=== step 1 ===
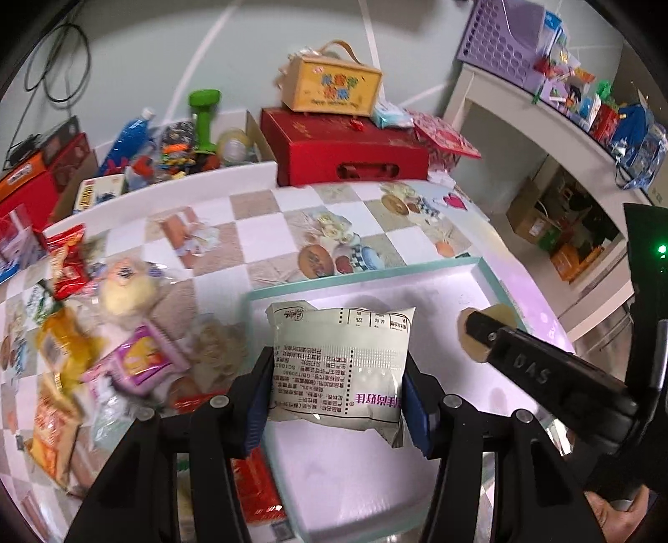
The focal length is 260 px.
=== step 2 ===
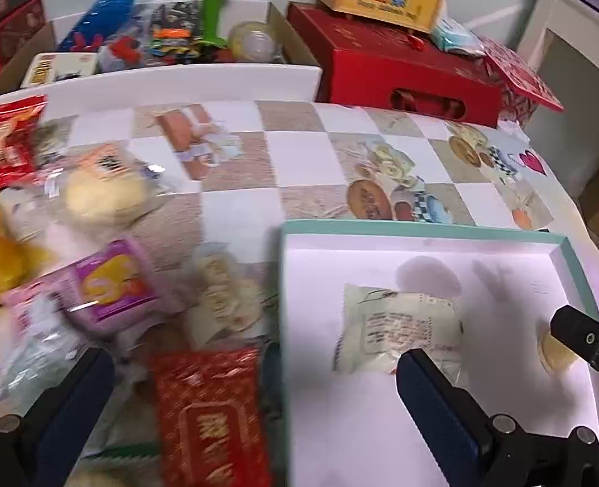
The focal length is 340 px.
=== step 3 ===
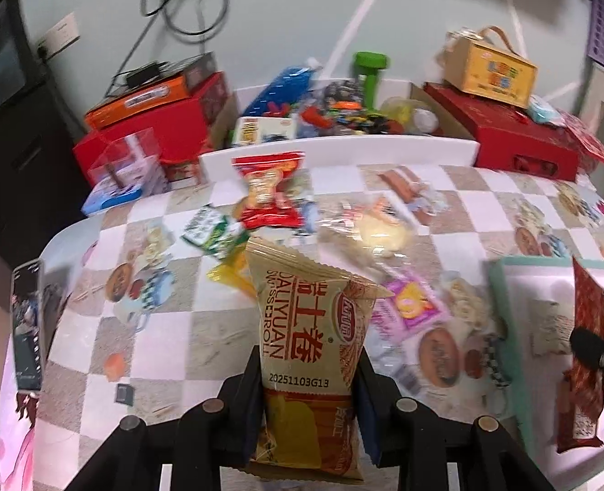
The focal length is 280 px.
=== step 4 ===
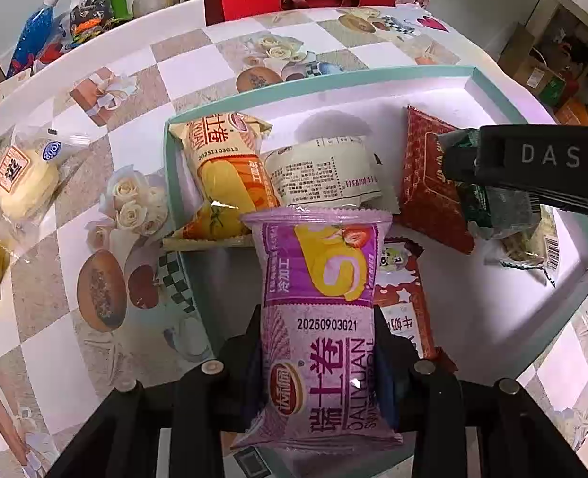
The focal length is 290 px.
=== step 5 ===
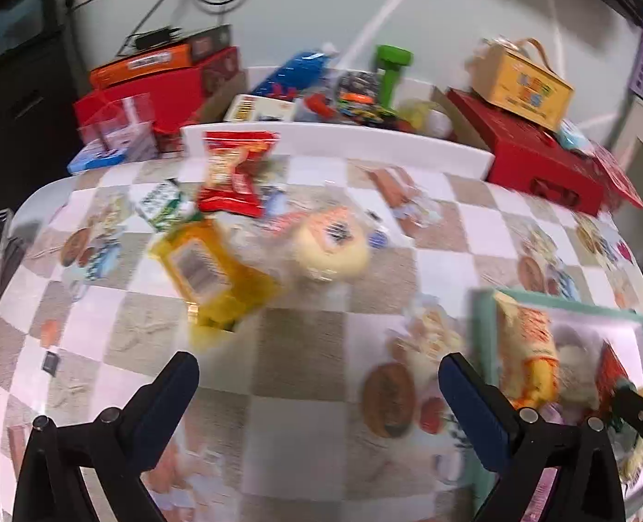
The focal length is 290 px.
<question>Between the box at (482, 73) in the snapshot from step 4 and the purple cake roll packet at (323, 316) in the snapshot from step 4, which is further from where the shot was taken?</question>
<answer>box</answer>
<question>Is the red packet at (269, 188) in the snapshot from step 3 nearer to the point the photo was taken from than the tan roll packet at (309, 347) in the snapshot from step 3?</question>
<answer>No</answer>
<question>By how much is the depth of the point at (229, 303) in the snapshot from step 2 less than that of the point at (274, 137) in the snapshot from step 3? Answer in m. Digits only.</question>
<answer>0.236</answer>
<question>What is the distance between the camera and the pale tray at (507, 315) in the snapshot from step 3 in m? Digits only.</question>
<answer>0.195</answer>
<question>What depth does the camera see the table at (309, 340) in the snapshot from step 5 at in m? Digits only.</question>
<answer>0.192</answer>
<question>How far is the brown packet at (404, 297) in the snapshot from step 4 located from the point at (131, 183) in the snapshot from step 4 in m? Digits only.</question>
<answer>0.190</answer>
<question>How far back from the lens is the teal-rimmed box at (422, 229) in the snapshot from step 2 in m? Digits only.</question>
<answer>0.245</answer>
